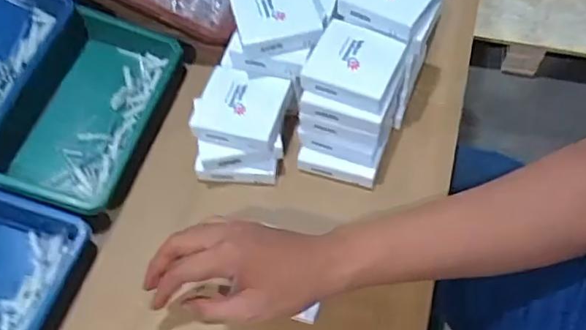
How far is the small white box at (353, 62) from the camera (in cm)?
55.8
